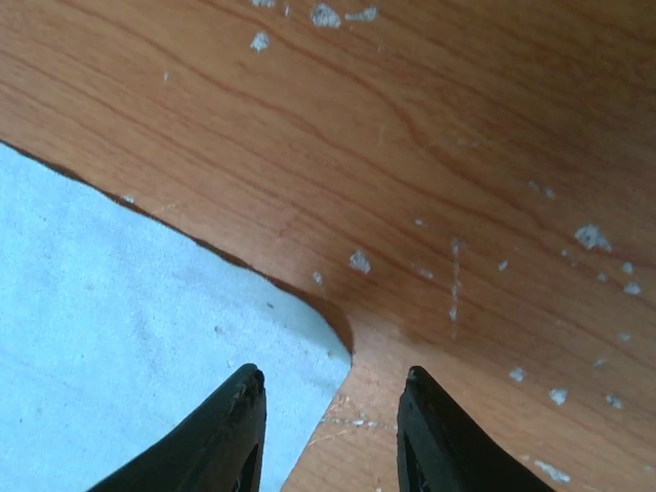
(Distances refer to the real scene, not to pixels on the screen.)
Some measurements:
how far is it the spot at (618, 231) to the spot at (349, 153) 6.7 cm
What is the depth value of the spot at (246, 390)? 7.7 cm
I'd like the distance from the camera to the spot at (349, 153). 9.9 cm
What's the z-distance of the spot at (341, 250) from the camera? 10.6 cm
whether the spot at (83, 212) is farther from the viewer than the spot at (618, 231) yes
